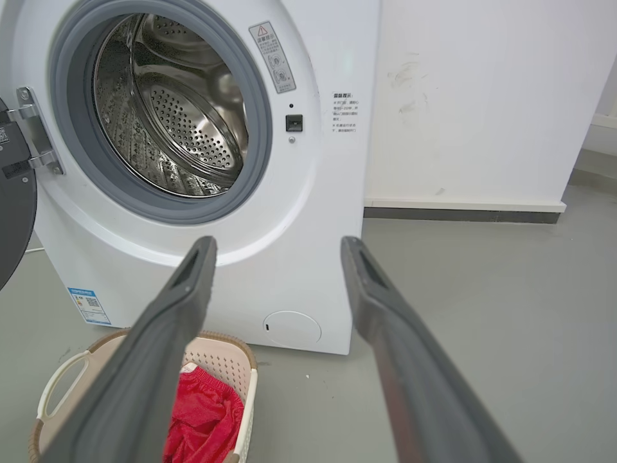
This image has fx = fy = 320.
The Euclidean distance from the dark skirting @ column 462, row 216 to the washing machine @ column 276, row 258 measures 0.808 meters.
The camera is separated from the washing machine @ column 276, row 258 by 0.522 meters.
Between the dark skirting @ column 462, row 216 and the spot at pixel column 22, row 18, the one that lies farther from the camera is the dark skirting @ column 462, row 216.
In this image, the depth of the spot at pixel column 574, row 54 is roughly 0.832 meters.
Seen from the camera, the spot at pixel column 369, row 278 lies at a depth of 0.094 meters.
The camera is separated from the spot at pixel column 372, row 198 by 1.093 meters.
